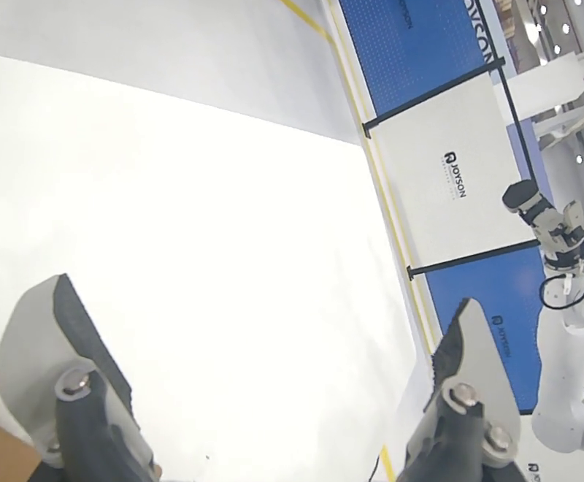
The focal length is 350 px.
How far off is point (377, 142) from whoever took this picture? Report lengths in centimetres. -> 344.2 centimetres.
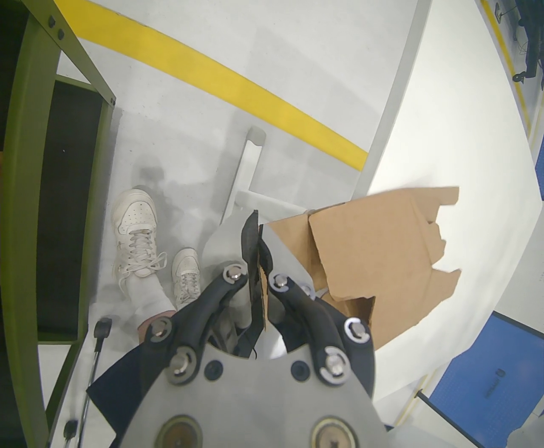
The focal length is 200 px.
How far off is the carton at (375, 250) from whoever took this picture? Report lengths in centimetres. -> 17.8 centimetres.
